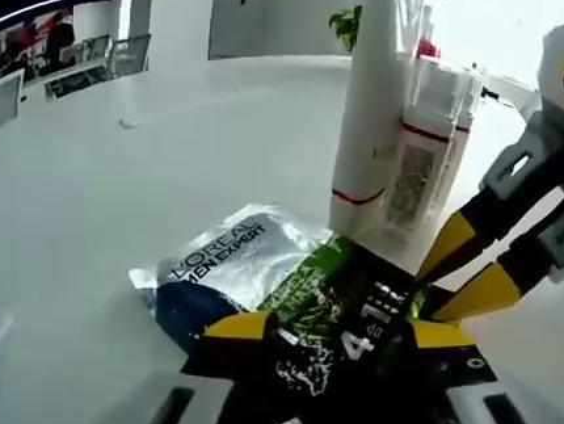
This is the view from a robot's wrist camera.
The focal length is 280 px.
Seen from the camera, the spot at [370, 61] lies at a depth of 111 mm.
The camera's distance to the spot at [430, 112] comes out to 119 mm.
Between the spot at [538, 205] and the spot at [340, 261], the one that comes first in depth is the spot at [340, 261].
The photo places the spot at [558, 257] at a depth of 77 mm.
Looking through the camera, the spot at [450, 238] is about 129 mm away.
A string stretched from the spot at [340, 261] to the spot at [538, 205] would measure 271 mm.
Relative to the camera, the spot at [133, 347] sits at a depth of 112 mm.
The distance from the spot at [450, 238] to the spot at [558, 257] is 62 mm.
